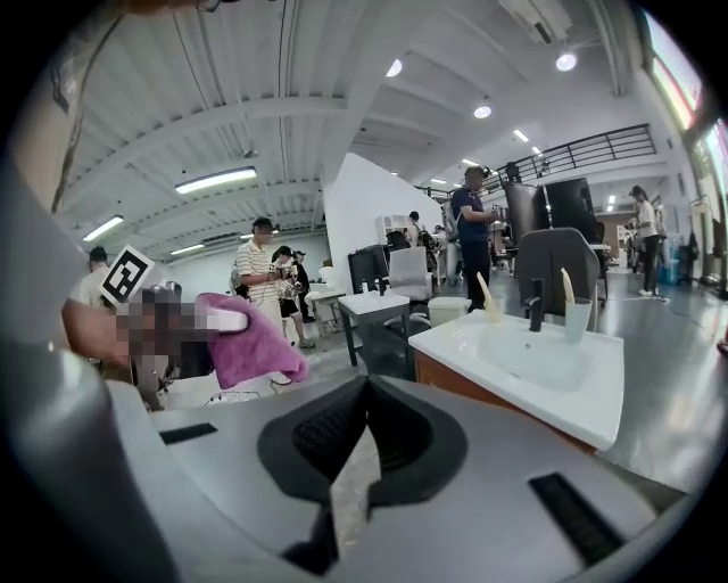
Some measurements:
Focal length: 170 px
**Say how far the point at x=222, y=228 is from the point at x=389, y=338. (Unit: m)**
About 5.34 metres.

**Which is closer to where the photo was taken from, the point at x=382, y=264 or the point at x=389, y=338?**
Pretty sure it's the point at x=389, y=338.

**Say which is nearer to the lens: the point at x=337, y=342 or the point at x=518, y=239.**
The point at x=518, y=239 is the nearer one.

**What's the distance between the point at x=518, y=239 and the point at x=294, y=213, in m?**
roughly 5.01 metres

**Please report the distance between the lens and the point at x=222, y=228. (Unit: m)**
Depth: 3.79 metres.

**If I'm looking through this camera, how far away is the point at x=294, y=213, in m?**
Around 4.37 metres.

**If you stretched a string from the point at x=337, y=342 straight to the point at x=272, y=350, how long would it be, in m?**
Approximately 2.39 metres.

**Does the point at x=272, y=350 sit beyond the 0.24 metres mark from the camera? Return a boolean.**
False

